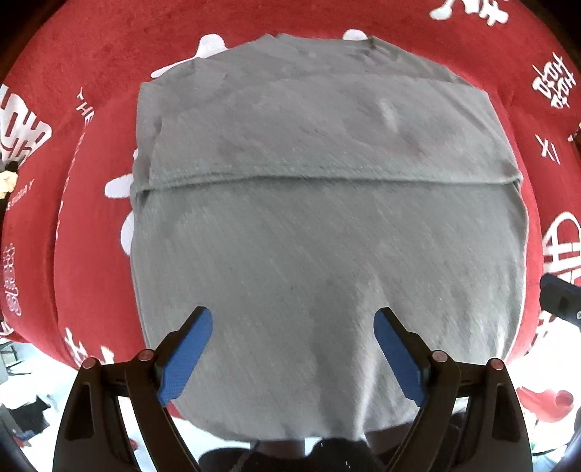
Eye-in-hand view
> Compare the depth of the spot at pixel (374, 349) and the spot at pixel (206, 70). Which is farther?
the spot at pixel (206, 70)
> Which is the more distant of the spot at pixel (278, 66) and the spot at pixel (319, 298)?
the spot at pixel (278, 66)
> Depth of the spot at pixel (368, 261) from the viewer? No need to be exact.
158 mm
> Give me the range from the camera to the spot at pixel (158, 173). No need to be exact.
157 mm
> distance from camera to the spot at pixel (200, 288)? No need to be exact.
162 mm
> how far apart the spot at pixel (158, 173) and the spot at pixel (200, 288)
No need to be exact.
103 mm
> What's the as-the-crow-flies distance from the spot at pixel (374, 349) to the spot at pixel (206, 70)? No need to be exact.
324 mm
